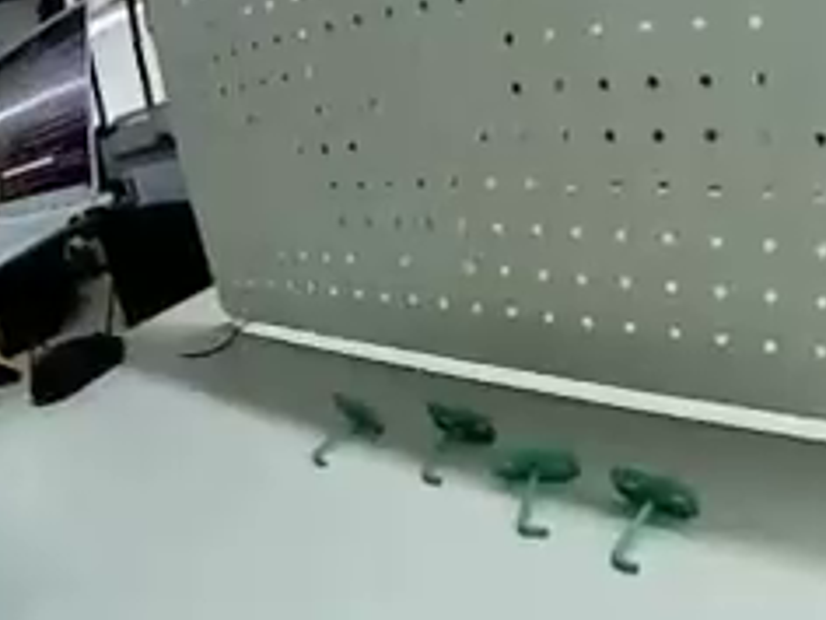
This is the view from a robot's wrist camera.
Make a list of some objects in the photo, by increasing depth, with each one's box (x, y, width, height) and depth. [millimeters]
1. green plastic hook: [609, 466, 91, 108]; 327 mm
2. green plastic hook: [497, 448, 84, 91]; 365 mm
3. green plastic hook: [420, 403, 77, 84]; 408 mm

